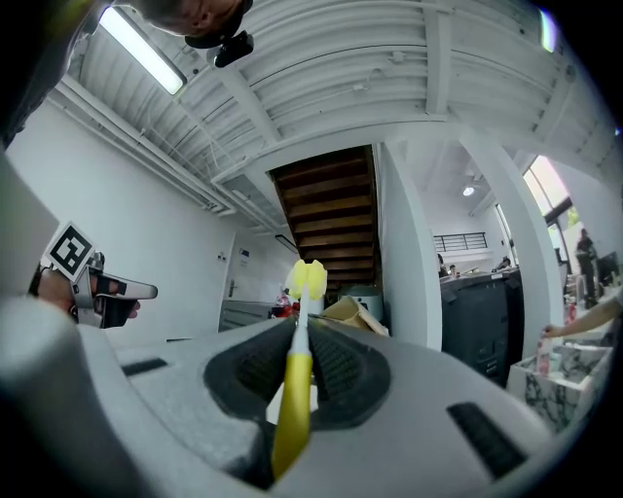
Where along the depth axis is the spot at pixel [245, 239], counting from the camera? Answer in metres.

3.023

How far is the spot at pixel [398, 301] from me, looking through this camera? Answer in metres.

1.301

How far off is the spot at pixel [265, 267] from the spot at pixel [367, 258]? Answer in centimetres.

234.3

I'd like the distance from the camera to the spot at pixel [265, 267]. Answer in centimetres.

349.1

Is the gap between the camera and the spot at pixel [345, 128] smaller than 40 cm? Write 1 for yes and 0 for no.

0

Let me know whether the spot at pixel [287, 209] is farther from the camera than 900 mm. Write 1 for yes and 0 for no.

1

